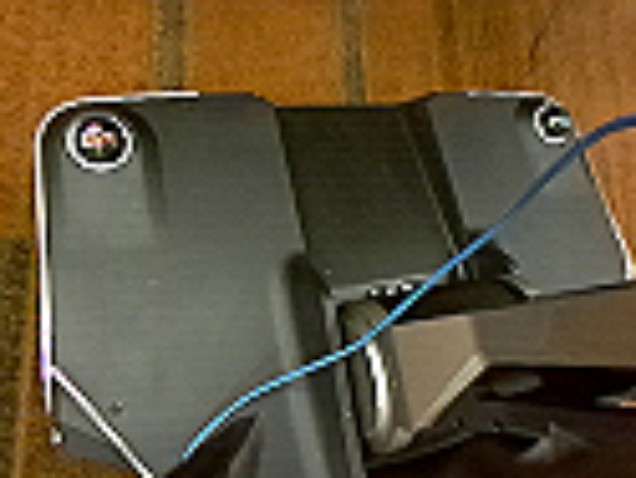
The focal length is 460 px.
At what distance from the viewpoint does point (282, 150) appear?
475 millimetres

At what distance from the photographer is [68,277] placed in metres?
0.396

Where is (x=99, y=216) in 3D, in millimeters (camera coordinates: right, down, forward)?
(-193, -20, 413)

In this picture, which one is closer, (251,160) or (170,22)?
(251,160)

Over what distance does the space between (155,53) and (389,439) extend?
0.683m

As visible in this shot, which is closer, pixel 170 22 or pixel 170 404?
pixel 170 404

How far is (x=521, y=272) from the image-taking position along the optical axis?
1.696 feet

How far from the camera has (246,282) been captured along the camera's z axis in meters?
0.429

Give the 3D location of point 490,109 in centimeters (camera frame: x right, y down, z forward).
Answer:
(21.7, -16.3, 57.1)

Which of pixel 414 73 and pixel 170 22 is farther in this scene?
pixel 414 73

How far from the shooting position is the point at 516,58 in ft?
3.257

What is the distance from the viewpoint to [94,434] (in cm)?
37.8

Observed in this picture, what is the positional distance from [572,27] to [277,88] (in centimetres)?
75.1

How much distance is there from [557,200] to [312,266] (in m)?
0.338

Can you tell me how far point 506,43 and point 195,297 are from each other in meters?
0.910

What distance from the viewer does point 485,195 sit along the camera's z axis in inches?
20.99

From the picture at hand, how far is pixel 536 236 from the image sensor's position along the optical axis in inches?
21.23
